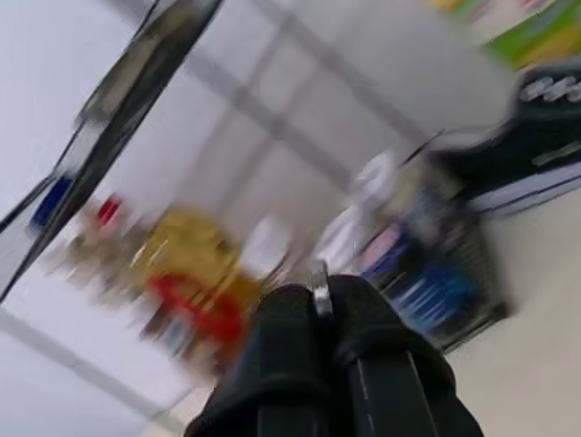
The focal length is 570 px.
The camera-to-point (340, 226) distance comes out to 496 mm.
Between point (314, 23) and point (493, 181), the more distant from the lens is point (314, 23).
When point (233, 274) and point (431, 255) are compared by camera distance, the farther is point (233, 274).
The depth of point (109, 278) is 588 mm.
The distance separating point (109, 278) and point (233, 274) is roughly 152 mm.
